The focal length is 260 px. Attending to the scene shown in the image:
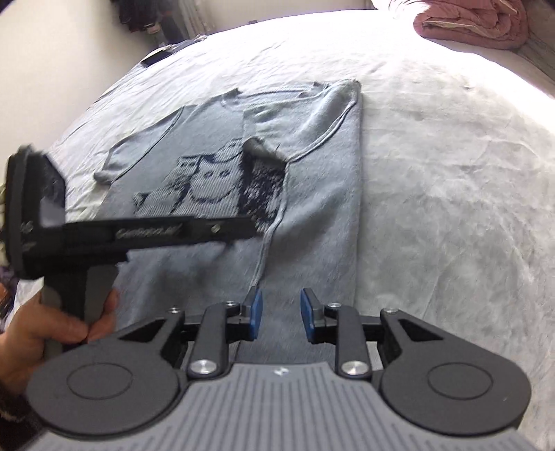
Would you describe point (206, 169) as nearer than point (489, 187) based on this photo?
No

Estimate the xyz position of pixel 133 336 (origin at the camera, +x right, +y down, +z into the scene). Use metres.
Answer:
(-0.046, 0.033, 0.067)

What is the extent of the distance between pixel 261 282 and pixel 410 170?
7.62 inches

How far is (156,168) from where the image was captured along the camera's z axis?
1.175 ft

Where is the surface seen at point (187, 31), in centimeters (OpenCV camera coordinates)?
(-89.3, -193.3, 184.2)

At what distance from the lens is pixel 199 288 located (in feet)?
0.727

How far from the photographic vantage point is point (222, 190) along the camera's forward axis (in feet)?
0.951

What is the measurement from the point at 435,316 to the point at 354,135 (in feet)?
0.717

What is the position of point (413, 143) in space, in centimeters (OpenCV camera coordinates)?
(16.6, -10.7, 27.5)

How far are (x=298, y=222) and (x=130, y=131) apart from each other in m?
0.498

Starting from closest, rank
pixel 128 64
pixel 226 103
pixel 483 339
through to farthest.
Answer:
pixel 483 339, pixel 226 103, pixel 128 64

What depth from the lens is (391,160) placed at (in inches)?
10.37

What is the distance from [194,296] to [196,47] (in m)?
1.316

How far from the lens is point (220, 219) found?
0.576 feet

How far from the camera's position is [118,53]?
1524 millimetres

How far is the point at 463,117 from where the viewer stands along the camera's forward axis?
0.287m

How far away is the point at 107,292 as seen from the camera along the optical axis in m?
0.158

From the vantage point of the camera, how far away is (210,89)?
51.4 cm

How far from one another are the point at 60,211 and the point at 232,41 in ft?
3.461

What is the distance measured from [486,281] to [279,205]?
210 millimetres

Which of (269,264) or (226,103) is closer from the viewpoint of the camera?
(269,264)

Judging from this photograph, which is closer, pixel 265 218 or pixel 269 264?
pixel 269 264

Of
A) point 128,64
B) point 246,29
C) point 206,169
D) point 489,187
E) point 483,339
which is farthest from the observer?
point 128,64
